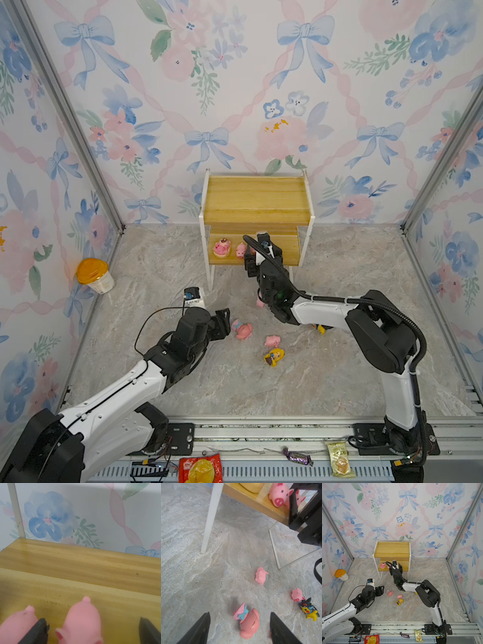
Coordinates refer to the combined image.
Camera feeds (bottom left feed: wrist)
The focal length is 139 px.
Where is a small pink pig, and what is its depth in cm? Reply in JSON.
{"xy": [80, 635], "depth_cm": 9.4}
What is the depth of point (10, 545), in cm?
23.0
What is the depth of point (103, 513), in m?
0.368
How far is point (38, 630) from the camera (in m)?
0.081
